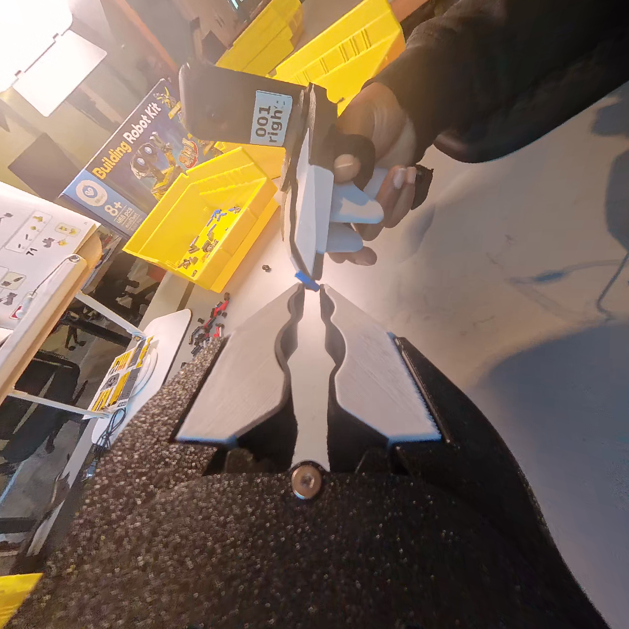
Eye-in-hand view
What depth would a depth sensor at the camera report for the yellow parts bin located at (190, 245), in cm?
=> In this image, the depth of the yellow parts bin located at (190, 245) is roughly 58cm.
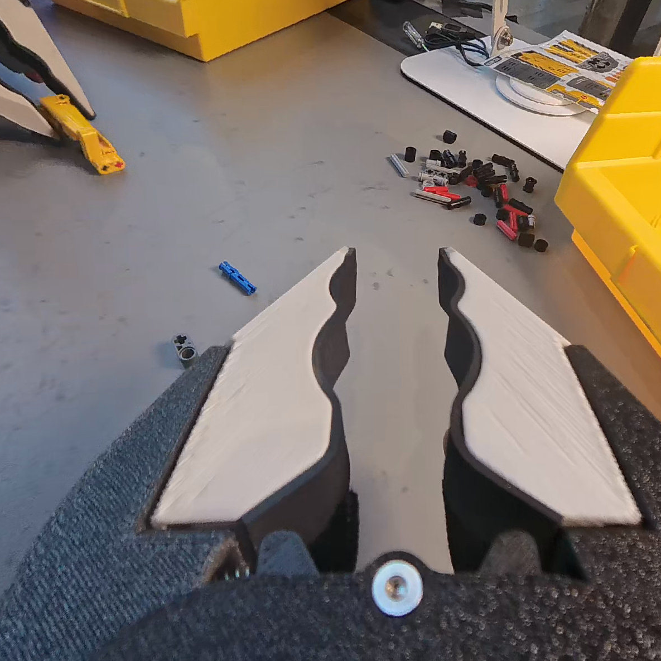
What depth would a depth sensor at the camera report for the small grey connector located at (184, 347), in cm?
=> In this image, the depth of the small grey connector located at (184, 347) is roughly 21cm.
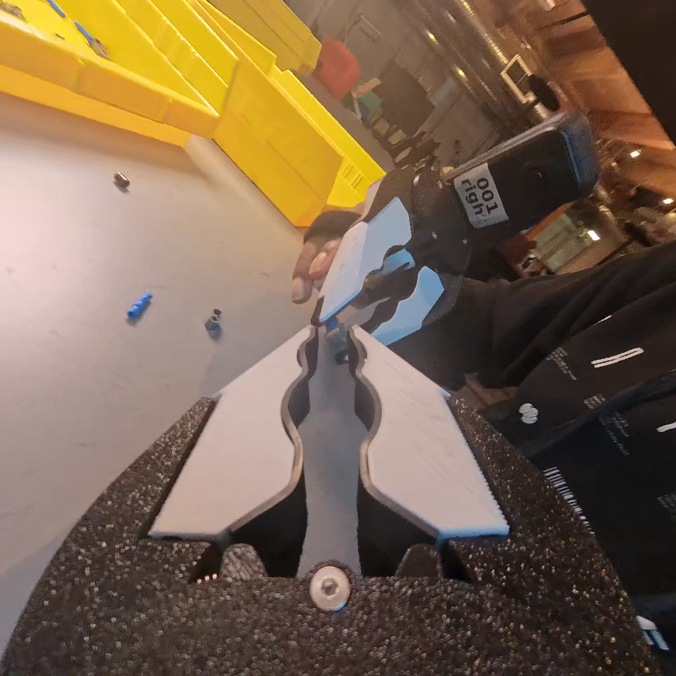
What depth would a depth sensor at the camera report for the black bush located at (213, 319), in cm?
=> In this image, the depth of the black bush located at (213, 319) is roughly 24cm.
